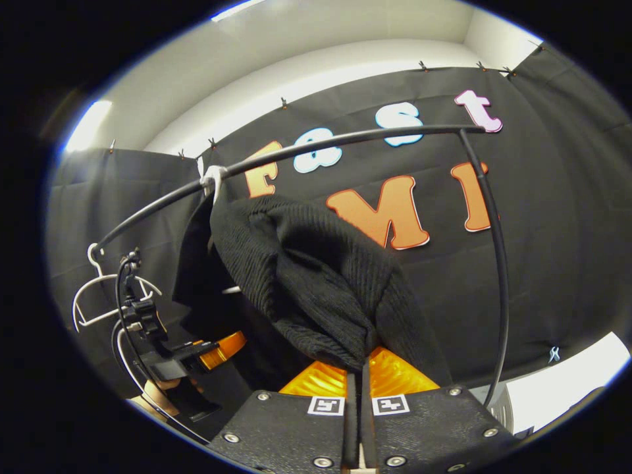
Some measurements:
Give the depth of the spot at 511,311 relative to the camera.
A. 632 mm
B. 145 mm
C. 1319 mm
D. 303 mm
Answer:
A
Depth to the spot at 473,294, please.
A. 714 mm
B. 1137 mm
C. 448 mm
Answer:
A
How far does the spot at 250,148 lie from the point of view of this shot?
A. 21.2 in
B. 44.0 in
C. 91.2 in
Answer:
B
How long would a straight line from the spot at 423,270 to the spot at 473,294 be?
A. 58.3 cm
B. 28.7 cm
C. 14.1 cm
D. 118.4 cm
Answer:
B
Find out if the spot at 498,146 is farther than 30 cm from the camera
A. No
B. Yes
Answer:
B
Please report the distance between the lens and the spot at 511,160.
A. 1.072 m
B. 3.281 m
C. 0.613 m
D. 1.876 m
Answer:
C
